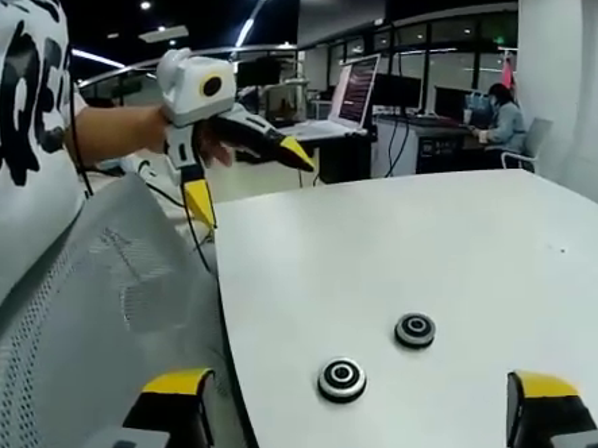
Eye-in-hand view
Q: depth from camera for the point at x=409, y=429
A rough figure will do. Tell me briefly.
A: The camera is 18 cm from the point at x=409, y=429.
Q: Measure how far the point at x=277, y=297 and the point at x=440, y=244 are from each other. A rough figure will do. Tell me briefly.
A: Somewhere around 28 cm.
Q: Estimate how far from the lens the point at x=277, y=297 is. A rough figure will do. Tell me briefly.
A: About 35 cm from the camera.
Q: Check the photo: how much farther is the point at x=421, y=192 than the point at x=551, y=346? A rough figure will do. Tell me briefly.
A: Something like 45 cm.
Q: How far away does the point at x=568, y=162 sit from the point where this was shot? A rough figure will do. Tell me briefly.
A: Somewhere near 132 cm.
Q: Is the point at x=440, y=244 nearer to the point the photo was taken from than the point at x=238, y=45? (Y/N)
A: Y
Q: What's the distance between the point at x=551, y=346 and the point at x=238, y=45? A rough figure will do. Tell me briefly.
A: That's roughly 500 cm.
